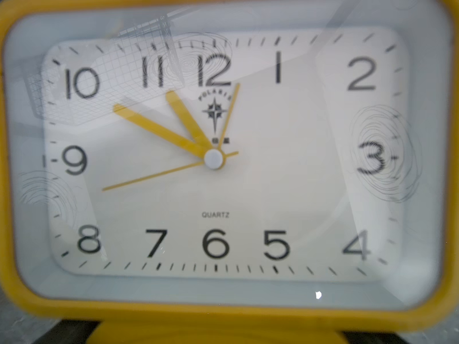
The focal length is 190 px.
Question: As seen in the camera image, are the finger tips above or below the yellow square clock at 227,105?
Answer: below

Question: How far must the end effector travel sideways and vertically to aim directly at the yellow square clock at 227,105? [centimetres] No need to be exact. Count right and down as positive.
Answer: 0, -8

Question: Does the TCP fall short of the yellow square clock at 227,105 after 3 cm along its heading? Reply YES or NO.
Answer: NO

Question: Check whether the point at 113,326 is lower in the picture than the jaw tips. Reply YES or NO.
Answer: YES

